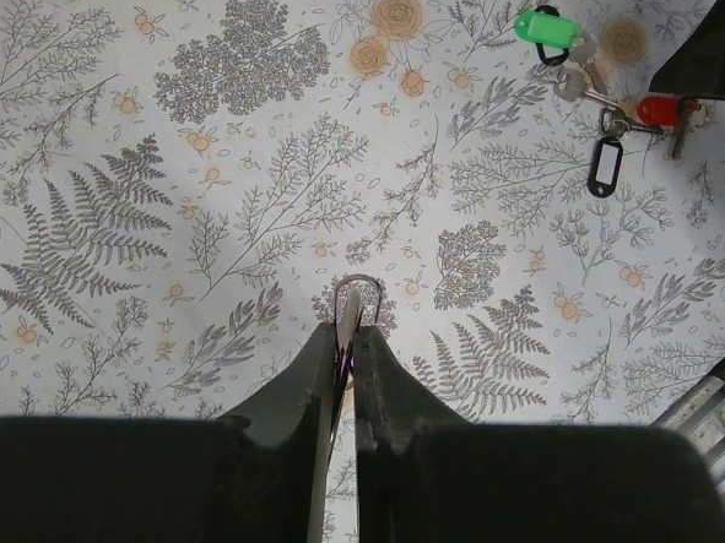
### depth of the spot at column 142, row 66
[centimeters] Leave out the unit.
34.5

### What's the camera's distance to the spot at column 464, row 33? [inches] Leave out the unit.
14.5

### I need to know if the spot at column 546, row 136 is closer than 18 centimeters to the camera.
No.

